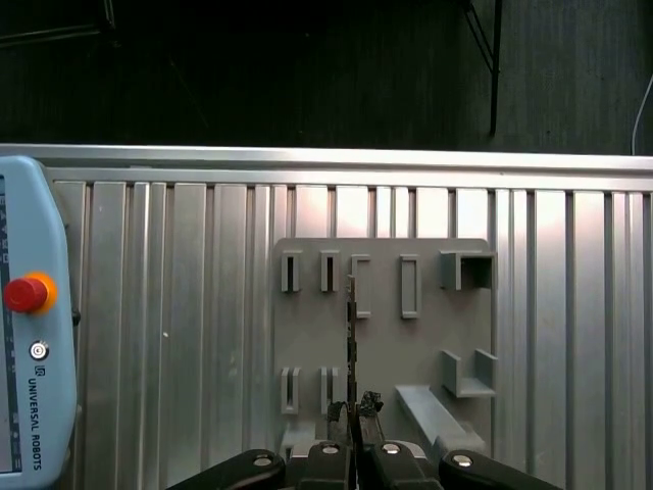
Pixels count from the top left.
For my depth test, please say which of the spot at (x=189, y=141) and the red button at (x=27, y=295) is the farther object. the spot at (x=189, y=141)
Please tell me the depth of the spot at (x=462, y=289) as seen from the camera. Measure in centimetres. 39.0 cm
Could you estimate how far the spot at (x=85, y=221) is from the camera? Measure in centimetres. 39.0 cm
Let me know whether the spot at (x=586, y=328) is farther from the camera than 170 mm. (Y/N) Y
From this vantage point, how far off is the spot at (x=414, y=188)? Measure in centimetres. 40.0 cm
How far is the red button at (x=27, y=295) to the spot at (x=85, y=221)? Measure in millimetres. 90 mm
